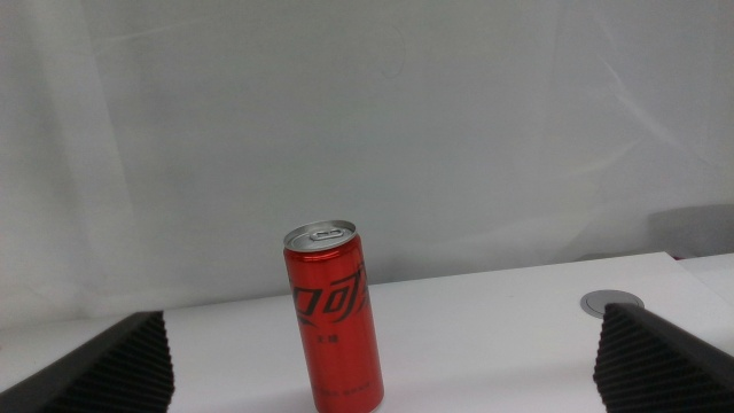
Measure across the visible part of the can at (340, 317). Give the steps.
Physical span ≈ 5.2 cm
Endpoints: (299, 324), (370, 313)
Apparent span = √((370 − 299)² + (324 − 313)²) = 72 px
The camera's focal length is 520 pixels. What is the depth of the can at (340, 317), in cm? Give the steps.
Distance = focal length × physical span / apparent span = 520 × 5.2 / 72 = 37.6 cm
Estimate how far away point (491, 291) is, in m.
0.555
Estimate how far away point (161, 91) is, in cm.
54.7
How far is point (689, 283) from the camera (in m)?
0.520
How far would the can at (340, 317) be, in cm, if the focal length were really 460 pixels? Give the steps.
Distance = focal length × physical span / apparent span = 460 × 5.2 / 72 = 33.2 cm
